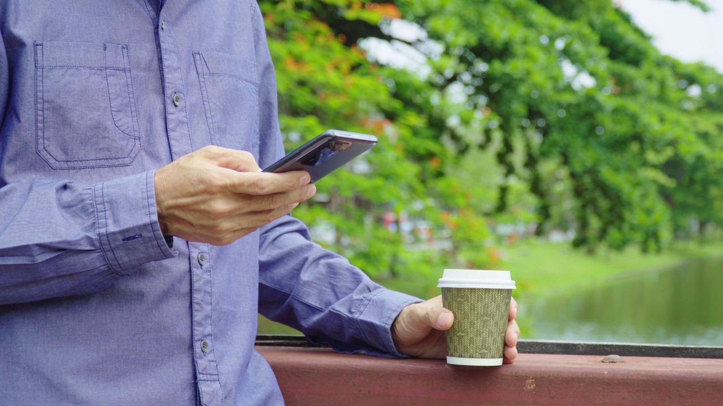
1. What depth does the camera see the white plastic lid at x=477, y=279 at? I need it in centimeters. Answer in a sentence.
Looking through the camera, the white plastic lid at x=477, y=279 is about 112.1 centimeters away.
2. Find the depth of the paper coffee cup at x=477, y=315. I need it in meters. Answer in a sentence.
In this image, the depth of the paper coffee cup at x=477, y=315 is roughly 1.127 meters.
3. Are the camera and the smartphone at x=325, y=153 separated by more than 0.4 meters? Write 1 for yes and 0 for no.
1
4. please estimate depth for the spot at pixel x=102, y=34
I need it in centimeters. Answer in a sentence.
Relative to the camera, the spot at pixel x=102, y=34 sits at a depth of 109.6 centimeters.
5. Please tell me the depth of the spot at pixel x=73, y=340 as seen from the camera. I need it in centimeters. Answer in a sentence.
From the lens, the spot at pixel x=73, y=340 is about 101.8 centimeters away.
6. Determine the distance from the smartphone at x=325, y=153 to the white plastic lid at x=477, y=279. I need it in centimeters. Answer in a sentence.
The smartphone at x=325, y=153 and the white plastic lid at x=477, y=279 sit about 25.3 centimeters from each other.
